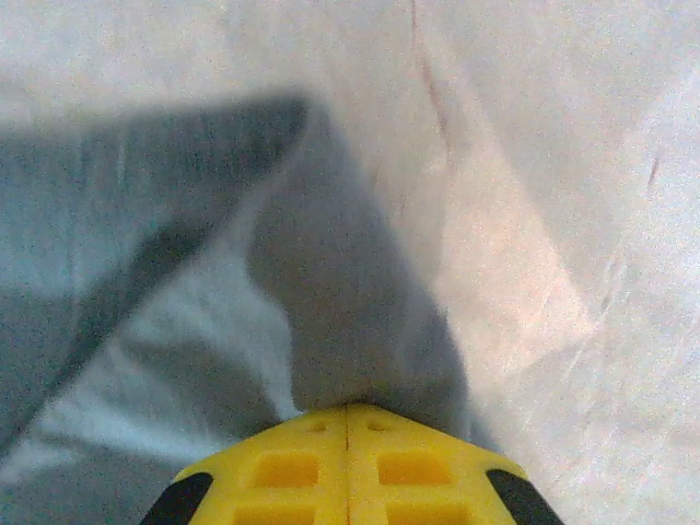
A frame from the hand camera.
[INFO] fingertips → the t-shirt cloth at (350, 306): 28 millimeters
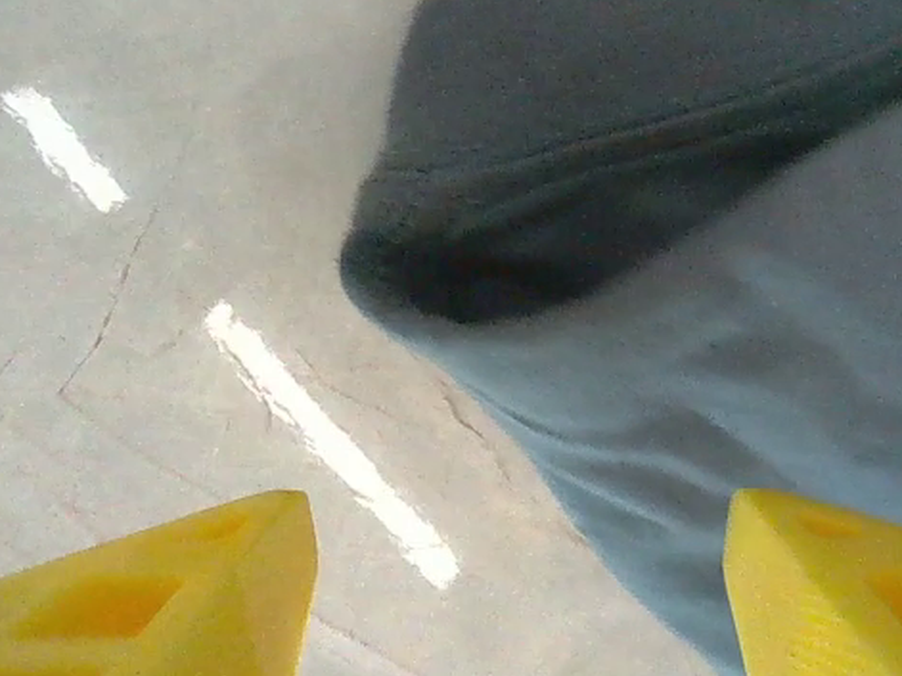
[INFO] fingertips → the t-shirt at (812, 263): 66 millimeters
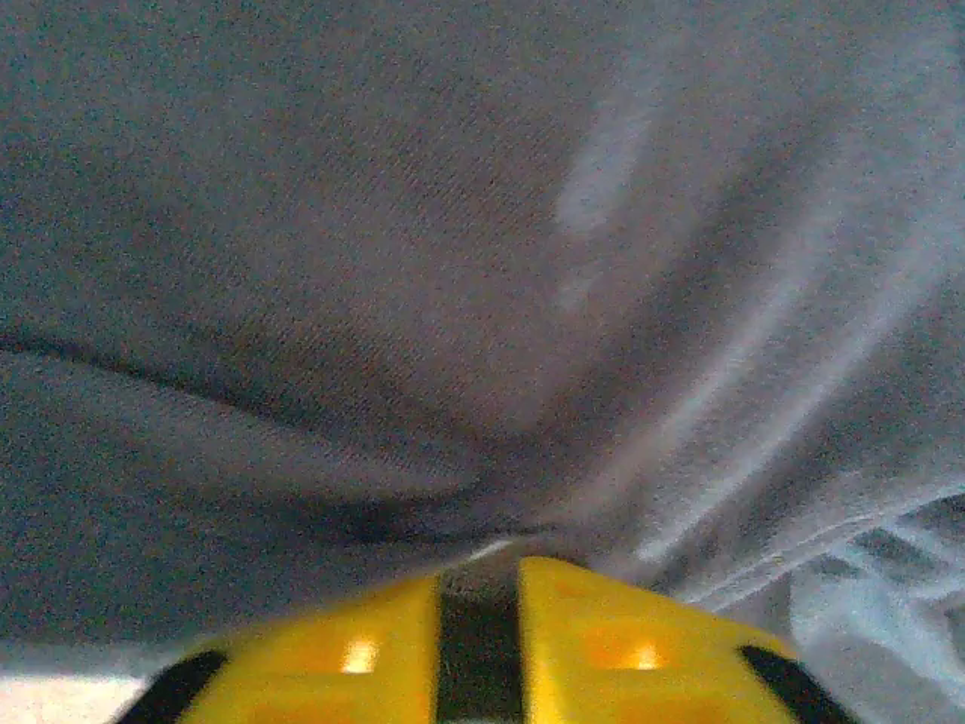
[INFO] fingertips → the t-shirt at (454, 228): 55 millimeters
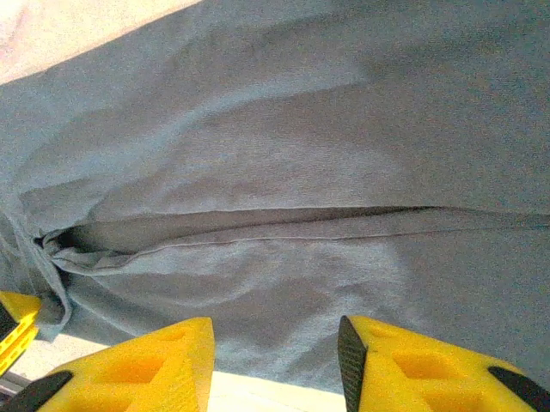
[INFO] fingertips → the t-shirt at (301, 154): 111 millimeters
